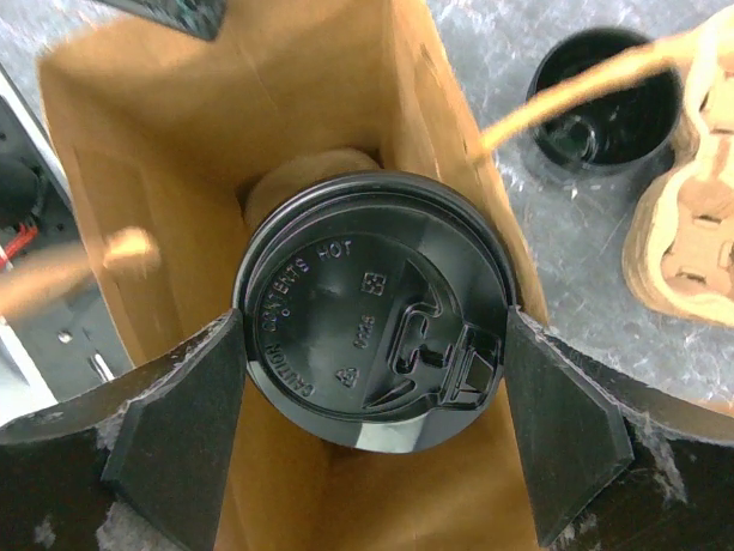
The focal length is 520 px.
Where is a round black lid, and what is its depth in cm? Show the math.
Position in the image: (375, 292)
Endpoints: (348, 446), (395, 171)
Apparent span = √((395 - 348)² + (446 - 171)²) = 279 px
Physical span ≈ 8.5 cm
Depth = focal length · physical span / apparent span = 520 · 8.5 / 279 = 15.8 cm
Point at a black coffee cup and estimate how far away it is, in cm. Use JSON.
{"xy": [605, 138], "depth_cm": 38.1}
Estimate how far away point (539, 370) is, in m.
0.114
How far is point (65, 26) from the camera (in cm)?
46.5
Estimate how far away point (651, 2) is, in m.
0.419
